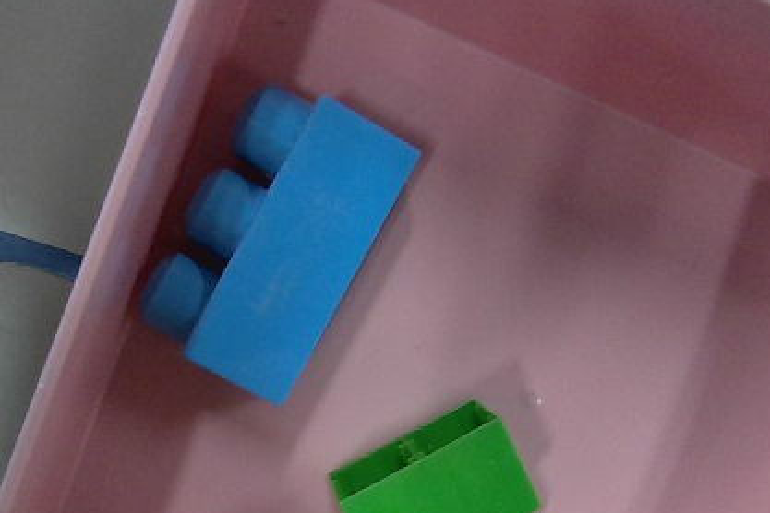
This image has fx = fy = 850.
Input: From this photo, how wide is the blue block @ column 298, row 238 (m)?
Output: The real-world width of the blue block @ column 298, row 238 is close to 0.057 meters.
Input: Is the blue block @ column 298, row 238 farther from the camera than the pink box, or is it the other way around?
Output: Comparing the pink box and the blue block @ column 298, row 238, the more distant object is the pink box.
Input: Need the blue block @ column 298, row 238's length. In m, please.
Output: From one end to the other, the blue block @ column 298, row 238 is roughly 0.094 meters.
